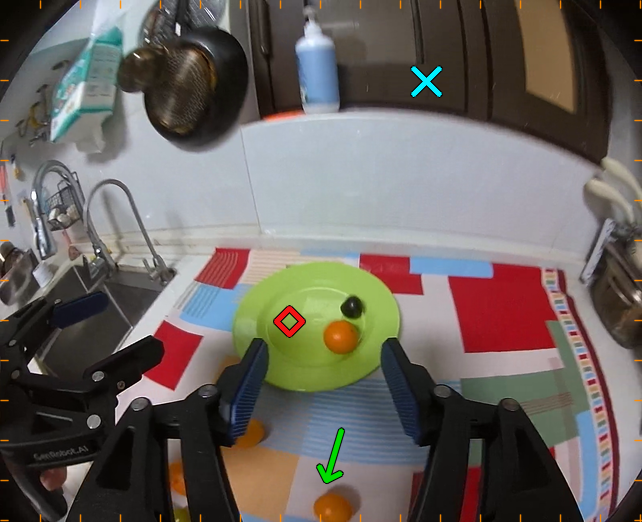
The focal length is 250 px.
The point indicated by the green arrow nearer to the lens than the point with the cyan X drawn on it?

yes

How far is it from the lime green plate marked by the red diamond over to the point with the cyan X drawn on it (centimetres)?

approx. 43.3 centimeters

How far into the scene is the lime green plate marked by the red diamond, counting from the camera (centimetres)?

approx. 32.9 centimeters

